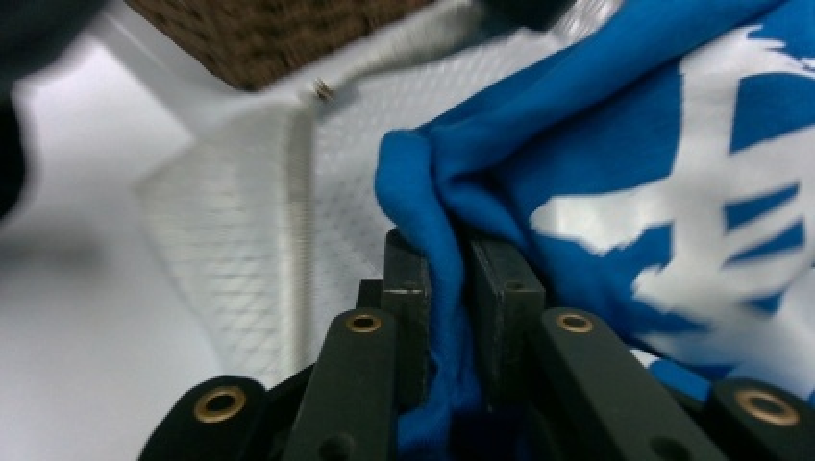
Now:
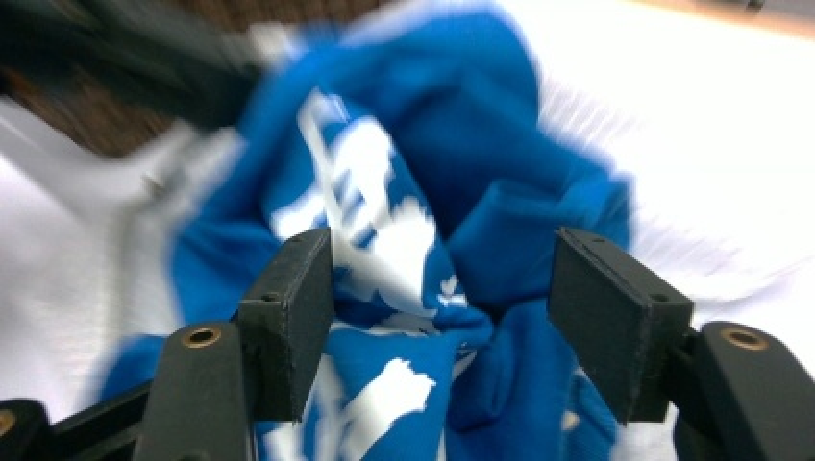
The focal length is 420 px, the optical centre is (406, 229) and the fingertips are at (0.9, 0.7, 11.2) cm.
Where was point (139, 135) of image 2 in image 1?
[275, 68]
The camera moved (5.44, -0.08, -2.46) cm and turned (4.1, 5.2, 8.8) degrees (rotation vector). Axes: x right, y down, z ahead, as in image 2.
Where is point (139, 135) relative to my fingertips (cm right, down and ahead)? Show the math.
Same point in image 1: (275, 68)
Lens distortion: small
Corrected for the turn = (275, 68) rotated by (-4.1, -5.2, -8.8) degrees = (214, 121)
Parallax in x = 214 − 139 = 75 px
Pixels from centre = 214 − 406 = -192 px
Depth = (focal length × move right − pixels from centre × move ahead) / parallax = (420 × 5.44 − (-192) × (-2.46)) / 75 = (2284.8 − 472.32) / 75 = 1812.48 / 75 = 24.2 cm
Right of the camera ≈ -15.6 cm
Down from the camera ≈ -5.5 cm
Offset = (right, down, depth) − fingertips = (-15.6, -5.5, 24.2) − (0.9, 0.7, 11.2) = (-16.5, -6.2, 13.0) cm
Would the fingertips close on that exact spot? no
